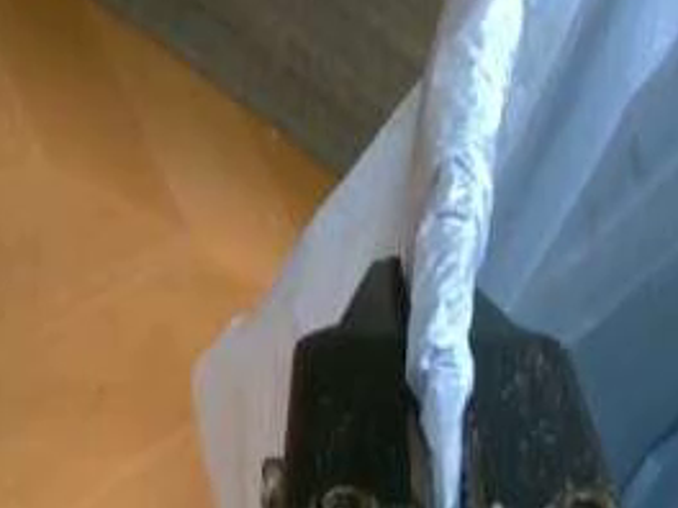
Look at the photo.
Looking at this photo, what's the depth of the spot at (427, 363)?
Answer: 9.3cm
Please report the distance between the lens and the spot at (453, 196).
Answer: 9.4cm
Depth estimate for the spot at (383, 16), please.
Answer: 117.8cm
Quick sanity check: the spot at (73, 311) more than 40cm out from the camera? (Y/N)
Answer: Y
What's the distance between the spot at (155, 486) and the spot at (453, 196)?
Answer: 79.8cm
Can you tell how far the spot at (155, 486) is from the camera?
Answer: 84.4cm
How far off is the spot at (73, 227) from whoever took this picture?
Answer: 90.1cm
